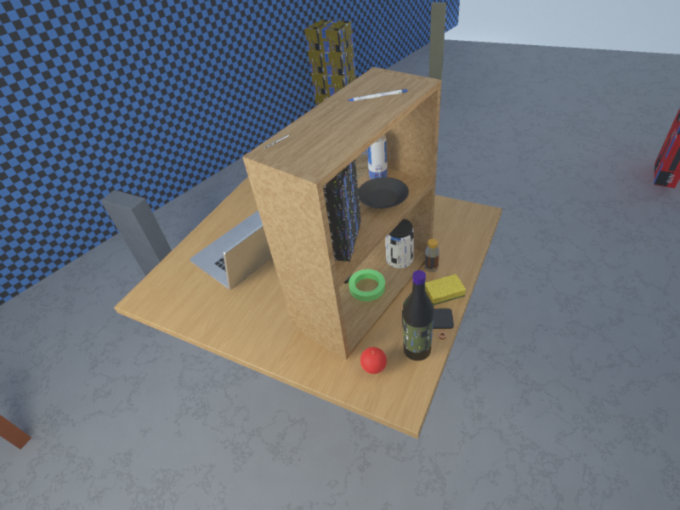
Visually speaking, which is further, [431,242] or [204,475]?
[204,475]

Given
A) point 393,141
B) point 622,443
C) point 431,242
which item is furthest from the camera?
point 622,443

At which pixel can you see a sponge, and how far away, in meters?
(444, 289), 1.334 meters

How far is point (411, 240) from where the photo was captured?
53.95 inches

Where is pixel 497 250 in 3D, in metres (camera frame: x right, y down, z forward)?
(0.955, -0.028, 2.713)

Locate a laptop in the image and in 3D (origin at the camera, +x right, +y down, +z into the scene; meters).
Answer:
(237,255), at (-0.308, 0.001, 1.347)

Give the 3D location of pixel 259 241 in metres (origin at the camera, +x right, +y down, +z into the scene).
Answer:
(-0.252, -0.041, 1.404)

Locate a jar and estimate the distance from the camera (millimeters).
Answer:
(400,245), 1358 millimeters

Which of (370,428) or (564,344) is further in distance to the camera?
(564,344)

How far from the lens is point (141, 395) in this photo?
2255mm

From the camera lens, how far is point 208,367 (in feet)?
7.649

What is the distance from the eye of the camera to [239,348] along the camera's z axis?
1.300 m

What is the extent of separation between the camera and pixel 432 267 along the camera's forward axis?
141.4 cm

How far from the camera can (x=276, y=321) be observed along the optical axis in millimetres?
1354

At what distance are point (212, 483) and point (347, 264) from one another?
139.2 cm

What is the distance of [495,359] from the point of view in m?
2.194

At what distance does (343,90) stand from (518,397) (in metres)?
1.631

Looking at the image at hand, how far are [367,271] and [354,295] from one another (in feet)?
0.314

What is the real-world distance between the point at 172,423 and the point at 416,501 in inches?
46.06

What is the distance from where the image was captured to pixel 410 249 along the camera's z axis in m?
1.391
